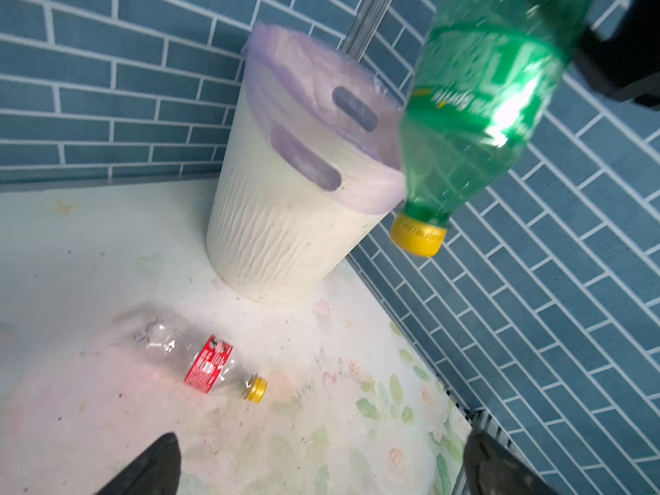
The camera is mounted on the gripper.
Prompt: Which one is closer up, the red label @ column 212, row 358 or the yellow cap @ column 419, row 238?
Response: That would be the yellow cap.

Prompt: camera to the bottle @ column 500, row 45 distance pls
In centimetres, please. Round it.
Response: Around 12 cm.

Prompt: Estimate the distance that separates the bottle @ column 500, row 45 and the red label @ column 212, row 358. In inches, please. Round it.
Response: I get 14 in.

